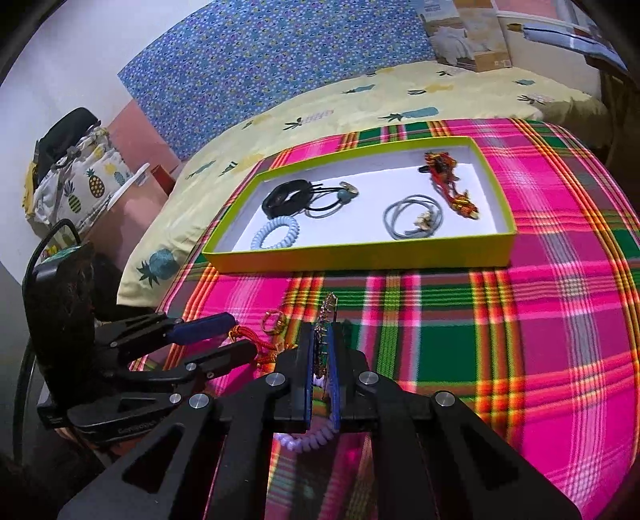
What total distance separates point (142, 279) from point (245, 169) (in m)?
0.460

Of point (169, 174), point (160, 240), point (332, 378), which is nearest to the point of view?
point (332, 378)

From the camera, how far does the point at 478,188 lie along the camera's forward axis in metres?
0.191

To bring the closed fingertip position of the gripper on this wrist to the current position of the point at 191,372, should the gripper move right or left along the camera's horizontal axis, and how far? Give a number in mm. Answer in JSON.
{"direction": "left", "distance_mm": 76}

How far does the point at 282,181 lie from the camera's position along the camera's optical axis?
0.318 metres

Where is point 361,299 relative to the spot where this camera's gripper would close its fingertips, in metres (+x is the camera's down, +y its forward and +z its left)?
(-0.015, 0.044, -0.030)

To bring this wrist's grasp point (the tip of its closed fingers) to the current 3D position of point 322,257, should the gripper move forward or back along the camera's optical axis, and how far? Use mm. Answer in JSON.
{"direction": "forward", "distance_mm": 55}

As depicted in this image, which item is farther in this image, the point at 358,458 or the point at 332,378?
the point at 358,458

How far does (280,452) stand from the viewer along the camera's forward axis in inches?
4.80

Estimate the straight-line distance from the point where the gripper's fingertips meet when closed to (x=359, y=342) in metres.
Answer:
0.037

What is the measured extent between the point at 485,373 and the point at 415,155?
22.6cm

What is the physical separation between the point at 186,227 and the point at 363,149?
19.99 inches

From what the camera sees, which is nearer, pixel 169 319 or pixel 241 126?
pixel 169 319

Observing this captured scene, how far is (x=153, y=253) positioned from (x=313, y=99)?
100.1 cm

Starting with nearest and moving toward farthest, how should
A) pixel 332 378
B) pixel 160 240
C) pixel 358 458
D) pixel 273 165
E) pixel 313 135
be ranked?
pixel 332 378, pixel 358 458, pixel 273 165, pixel 160 240, pixel 313 135

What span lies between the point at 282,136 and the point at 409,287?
789 mm

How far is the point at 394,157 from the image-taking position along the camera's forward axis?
0.810ft

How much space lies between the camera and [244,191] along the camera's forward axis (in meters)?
0.302

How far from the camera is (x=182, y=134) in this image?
1161 millimetres

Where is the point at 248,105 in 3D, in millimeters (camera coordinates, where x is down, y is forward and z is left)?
(-924, 1130, 397)

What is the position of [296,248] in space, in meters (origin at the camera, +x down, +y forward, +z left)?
(-0.015, 0.184, 0.016)

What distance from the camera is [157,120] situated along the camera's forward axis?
3.427 ft

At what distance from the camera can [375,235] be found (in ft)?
0.669

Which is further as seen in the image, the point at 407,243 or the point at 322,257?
the point at 322,257

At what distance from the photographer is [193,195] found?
2.351 feet

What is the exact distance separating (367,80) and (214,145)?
88.2 cm

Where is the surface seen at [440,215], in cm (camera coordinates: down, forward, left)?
(-4.6, 18.8, -10.4)
